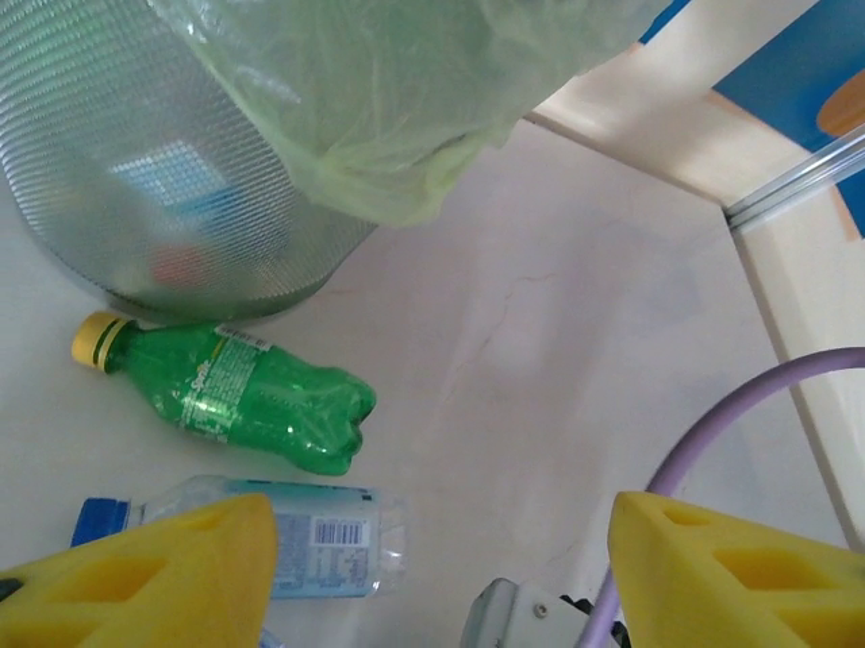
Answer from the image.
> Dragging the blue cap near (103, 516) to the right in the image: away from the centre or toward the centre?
Toward the centre.
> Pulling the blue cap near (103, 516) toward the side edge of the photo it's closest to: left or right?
Left.
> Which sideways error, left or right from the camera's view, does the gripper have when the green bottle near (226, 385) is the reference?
Right.
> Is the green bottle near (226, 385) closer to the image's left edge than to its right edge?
Yes.
